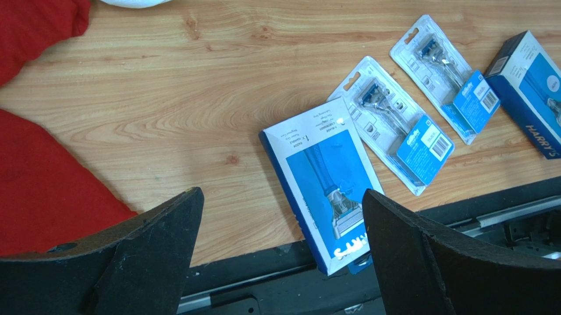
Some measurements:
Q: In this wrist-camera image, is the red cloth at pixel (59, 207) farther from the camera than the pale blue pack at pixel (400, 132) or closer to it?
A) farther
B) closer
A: B
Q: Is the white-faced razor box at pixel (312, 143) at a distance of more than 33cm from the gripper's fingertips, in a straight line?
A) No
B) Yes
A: A
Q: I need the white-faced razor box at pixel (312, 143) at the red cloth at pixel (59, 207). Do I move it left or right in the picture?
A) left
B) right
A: A
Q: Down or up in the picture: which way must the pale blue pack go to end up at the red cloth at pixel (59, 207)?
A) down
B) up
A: A
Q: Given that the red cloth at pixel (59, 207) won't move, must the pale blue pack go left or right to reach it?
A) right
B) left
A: B
